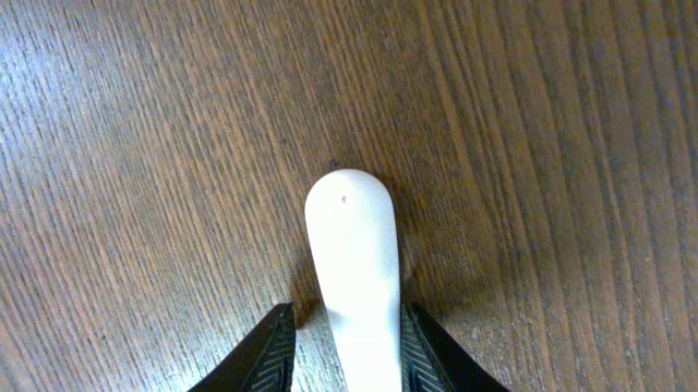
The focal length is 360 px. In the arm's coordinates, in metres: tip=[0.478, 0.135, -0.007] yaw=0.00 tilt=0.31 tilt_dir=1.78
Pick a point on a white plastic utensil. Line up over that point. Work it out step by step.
White plastic utensil: pixel (350, 217)
Spot straight below the gripper: (346, 322)
Error right in the image ≈ 0.001 m
Error up in the image ≈ 0.030 m
Image right, in the arm's axes = (cos(yaw), sin(yaw)) = (cos(0.00), sin(0.00)) = (1.000, 0.000)
Image up, in the arm's axes = (-sin(yaw), cos(yaw)) = (0.000, 1.000)
Move = error right × image right + error up × image up = 0.001 × (1.000, 0.000) + 0.030 × (0.000, 1.000) = (0.001, 0.030) m
Goal = tip + move = (0.478, 0.135) + (0.001, 0.030) = (0.479, 0.165) m
Length of the move = √(0.001² + 0.030²) = 0.030 m
Lined up before the move (within 0.02 m)? 0.030 ≥ 0.02, so no
